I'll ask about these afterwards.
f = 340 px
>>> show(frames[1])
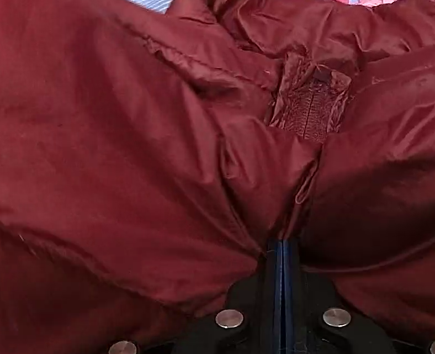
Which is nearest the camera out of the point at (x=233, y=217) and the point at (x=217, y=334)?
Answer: point at (x=217, y=334)
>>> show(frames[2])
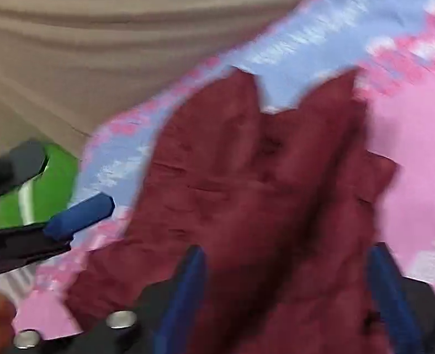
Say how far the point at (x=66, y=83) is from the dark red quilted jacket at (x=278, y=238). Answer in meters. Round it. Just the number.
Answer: 0.80
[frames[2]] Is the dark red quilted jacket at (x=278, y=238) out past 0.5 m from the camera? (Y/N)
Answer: N
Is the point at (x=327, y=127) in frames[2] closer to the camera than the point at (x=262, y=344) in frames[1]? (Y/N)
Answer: N
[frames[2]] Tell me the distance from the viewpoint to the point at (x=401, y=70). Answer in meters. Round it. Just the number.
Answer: 0.35
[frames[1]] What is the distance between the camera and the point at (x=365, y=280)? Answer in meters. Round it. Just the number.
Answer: 0.09
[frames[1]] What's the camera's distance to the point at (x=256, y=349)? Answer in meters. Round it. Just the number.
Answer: 0.07
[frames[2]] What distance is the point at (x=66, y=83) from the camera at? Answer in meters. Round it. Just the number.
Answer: 0.82
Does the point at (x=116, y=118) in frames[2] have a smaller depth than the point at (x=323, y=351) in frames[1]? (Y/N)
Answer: N
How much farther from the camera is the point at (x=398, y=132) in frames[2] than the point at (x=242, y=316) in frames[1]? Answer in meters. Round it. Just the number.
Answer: 0.22
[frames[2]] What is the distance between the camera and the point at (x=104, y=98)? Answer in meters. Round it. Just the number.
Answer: 0.86
